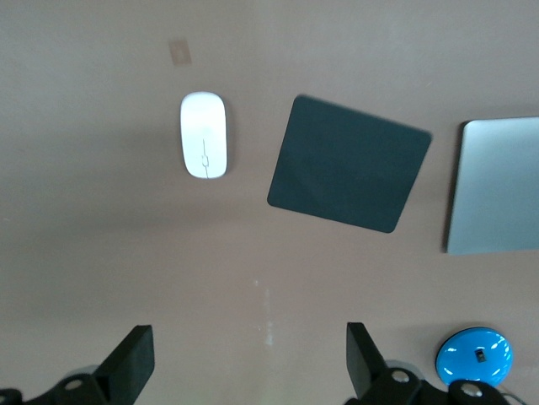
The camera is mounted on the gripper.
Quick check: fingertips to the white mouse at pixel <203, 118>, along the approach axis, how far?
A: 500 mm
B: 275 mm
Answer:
B
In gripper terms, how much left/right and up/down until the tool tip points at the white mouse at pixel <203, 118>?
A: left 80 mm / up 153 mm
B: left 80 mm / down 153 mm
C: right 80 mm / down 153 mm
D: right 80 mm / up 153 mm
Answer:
A
